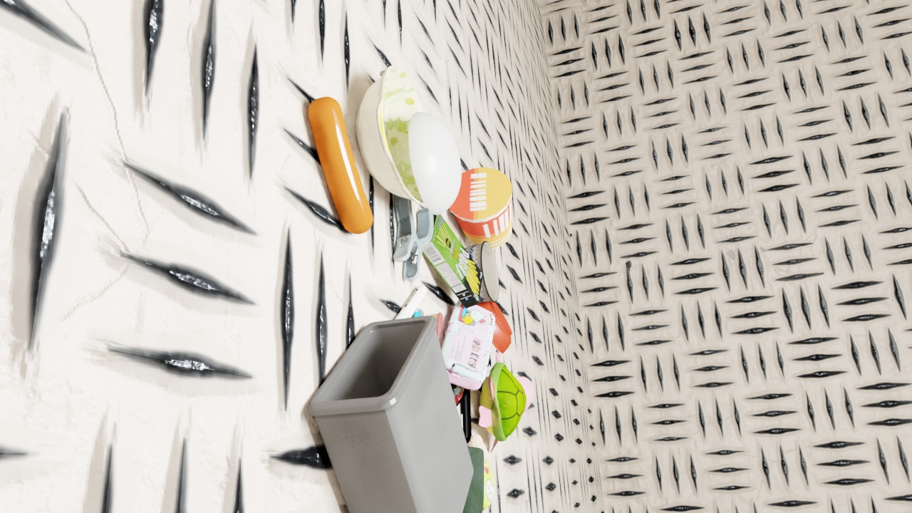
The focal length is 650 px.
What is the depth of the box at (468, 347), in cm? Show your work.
Endpoints: (475, 305), (463, 388)
Physical size ≈ 13.6 cm
Size in pixels = √((475 − 463)² + (388 − 305)²) = 84 px
Distance = focal length × physical size ÷ size in pixels = 650 × 13.6 ÷ 84 = 105.2 cm
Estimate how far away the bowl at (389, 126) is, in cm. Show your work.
Endpoints: (392, 67), (392, 194)
Physical size ≈ 17.7 cm
Size in pixels = 194 − 67 = 127 px
Distance = focal length × physical size ÷ size in pixels = 650 × 17.7 ÷ 127 = 90.6 cm
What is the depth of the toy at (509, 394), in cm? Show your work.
Endpoints: (496, 350), (489, 450)
Physical size ≈ 18.6 cm
Size in pixels = √((496 − 489)² + (450 − 350)²) = 100 px
Distance = focal length × physical size ÷ size in pixels = 650 × 18.6 ÷ 100 = 120.9 cm
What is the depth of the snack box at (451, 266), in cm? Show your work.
Endpoints: (432, 232), (479, 301)
Physical size ≈ 13.9 cm
Size in pixels = √((479 − 432)² + (301 − 232)²) = 83 px
Distance = focal length × physical size ÷ size in pixels = 650 × 13.9 ÷ 83 = 108.9 cm
